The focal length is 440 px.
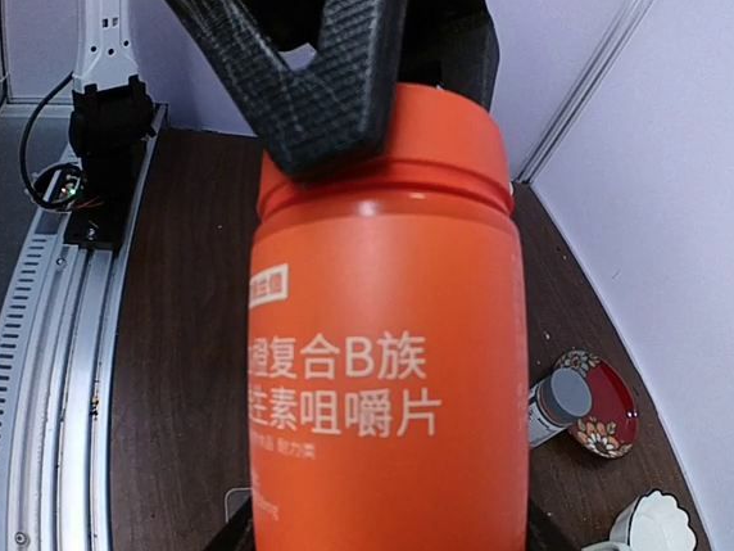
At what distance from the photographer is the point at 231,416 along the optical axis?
14.02 inches

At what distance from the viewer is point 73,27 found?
0.46 metres

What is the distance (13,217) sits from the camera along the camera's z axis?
0.39 meters

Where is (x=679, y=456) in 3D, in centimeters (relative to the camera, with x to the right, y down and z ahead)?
(47.5, 27.6, 50.3)

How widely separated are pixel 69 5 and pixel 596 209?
929 mm

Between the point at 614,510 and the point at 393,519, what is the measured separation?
0.52m

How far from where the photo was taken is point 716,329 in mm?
489

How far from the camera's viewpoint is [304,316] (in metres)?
0.06

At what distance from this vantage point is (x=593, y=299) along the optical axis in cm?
66.7

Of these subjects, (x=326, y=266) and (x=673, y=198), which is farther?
(x=673, y=198)

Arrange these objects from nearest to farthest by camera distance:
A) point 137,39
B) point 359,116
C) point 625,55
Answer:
point 359,116 → point 137,39 → point 625,55

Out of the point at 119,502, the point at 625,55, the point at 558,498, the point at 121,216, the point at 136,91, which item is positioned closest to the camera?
the point at 119,502

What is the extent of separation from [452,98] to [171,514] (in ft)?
1.15

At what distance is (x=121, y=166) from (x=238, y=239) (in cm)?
16.5

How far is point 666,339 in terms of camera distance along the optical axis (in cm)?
56.8

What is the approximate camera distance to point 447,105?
2.59 inches

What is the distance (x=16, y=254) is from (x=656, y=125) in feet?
3.04

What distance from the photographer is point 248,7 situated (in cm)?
10.1

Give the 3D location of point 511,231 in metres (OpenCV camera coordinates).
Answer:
(0.024, -0.007, 0.069)

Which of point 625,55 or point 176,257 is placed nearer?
point 176,257

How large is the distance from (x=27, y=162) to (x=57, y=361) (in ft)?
1.01

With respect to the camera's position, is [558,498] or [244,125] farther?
[244,125]

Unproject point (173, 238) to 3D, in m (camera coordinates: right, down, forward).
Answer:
(-0.218, -0.042, 0.459)
